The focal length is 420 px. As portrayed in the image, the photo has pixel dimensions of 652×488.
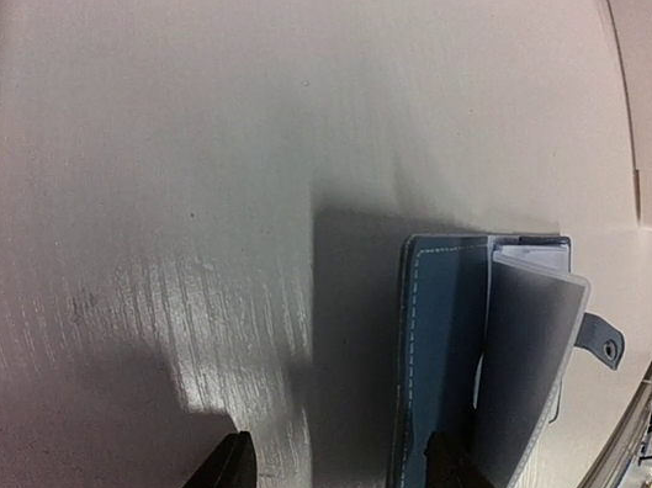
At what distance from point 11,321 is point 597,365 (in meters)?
0.343

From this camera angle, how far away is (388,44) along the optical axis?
0.123 meters

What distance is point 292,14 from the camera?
10.2cm

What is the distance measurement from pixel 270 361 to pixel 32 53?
0.090 metres

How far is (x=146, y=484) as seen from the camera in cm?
8.3

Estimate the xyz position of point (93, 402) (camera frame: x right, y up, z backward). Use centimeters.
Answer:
(-5.0, -3.4, -7.7)

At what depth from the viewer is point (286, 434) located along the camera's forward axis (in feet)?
0.348

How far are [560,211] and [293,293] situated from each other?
6.56 inches

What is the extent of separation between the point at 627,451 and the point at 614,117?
0.380 m

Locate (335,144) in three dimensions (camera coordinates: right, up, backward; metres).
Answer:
(0.003, 0.027, -0.112)

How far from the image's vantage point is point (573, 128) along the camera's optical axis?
0.215 m

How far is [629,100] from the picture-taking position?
309 mm

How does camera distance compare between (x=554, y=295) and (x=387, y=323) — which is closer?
(x=554, y=295)

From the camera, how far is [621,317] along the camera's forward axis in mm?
304

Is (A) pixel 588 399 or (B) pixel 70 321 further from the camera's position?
(A) pixel 588 399

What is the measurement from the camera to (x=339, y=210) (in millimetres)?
114

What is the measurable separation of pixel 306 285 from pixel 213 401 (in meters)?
0.038

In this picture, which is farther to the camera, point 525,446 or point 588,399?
point 588,399

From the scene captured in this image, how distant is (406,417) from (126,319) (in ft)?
0.223

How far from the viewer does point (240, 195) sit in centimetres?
9.6

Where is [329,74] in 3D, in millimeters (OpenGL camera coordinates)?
(1, 47, -110)

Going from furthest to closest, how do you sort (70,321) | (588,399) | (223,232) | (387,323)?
(588,399), (387,323), (223,232), (70,321)

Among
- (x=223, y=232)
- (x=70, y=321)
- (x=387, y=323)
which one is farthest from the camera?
(x=387, y=323)
